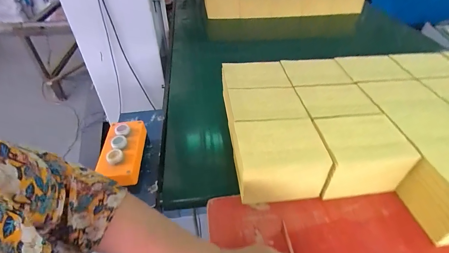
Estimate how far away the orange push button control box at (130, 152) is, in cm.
51.4
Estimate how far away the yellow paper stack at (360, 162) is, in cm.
53.9
